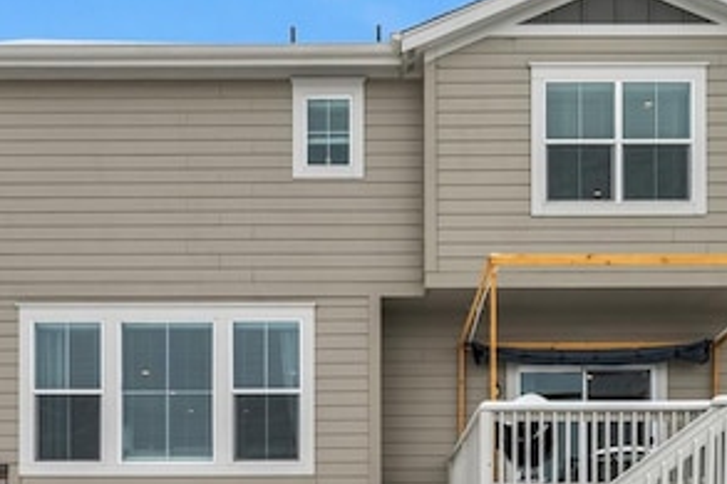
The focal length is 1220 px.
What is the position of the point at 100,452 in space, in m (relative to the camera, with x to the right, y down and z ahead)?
(-2.87, 2.30, 13.22)

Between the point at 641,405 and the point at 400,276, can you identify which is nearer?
the point at 641,405

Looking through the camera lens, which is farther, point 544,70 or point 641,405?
point 544,70

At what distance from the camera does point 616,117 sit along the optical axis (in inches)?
508

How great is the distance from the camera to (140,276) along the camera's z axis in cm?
1335

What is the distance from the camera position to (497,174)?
12.8 m

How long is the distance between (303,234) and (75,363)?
287 centimetres

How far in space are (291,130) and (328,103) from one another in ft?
1.68

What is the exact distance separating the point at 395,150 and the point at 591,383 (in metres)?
3.45

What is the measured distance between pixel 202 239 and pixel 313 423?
2.35 metres

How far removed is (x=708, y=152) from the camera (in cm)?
1282

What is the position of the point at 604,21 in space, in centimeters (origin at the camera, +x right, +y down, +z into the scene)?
(258, -236, 1304)

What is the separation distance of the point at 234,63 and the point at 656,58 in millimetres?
4522

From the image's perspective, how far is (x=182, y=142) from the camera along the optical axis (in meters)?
13.5

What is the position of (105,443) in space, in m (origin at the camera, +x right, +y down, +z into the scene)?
(-2.81, 2.19, 13.22)

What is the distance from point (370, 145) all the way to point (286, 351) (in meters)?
2.44

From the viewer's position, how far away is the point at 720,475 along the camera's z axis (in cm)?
1023

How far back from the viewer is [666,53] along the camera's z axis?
12962 mm

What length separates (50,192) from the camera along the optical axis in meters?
13.5

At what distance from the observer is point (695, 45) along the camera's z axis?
42.6 feet
